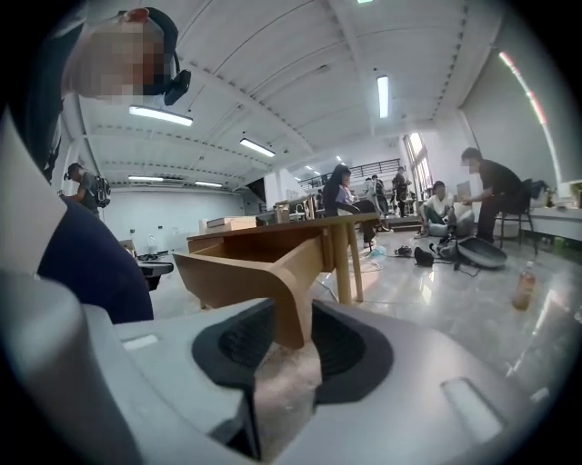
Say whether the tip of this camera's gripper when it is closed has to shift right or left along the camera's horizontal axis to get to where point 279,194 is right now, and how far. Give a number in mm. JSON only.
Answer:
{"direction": "left", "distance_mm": 458}

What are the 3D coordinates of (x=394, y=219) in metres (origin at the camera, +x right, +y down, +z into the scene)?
(2.671, -0.327, 3.112)

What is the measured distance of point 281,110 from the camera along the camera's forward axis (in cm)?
236.6

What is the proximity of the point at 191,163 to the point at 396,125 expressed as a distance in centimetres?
628.7

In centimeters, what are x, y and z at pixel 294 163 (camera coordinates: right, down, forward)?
(7.9, -246.7, 469.2)

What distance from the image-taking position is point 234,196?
17.737 feet

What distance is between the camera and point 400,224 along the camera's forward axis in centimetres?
298.7

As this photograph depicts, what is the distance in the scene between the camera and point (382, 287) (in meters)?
0.740

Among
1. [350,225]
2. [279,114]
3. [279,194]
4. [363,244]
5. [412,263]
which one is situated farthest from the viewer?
[279,194]

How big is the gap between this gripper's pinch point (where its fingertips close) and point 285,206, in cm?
125.5

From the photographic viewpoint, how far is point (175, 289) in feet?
3.348

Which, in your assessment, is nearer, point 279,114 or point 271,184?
point 279,114

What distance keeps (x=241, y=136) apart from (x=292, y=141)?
4.816ft

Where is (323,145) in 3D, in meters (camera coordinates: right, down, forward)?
(1.007, -2.779, 3.958)

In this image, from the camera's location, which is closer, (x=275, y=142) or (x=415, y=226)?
(x=415, y=226)

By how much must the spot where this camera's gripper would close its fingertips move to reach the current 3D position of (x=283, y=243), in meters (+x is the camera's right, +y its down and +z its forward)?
(-0.015, -0.022, 0.244)

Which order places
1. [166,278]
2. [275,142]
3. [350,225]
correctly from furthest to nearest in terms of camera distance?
[275,142]
[166,278]
[350,225]

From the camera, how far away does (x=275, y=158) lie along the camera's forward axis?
4.625 metres

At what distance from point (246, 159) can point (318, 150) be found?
7.983 feet

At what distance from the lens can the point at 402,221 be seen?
294.6 centimetres

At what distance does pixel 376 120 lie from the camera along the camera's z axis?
264.5 centimetres

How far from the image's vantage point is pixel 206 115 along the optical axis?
6.726 feet

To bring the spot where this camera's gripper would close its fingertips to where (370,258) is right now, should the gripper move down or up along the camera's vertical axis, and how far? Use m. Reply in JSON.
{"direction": "down", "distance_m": 0.231}

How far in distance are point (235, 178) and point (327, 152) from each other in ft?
12.272

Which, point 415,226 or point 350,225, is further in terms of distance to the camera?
point 415,226

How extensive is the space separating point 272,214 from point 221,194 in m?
3.810

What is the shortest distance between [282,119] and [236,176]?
133.30 inches
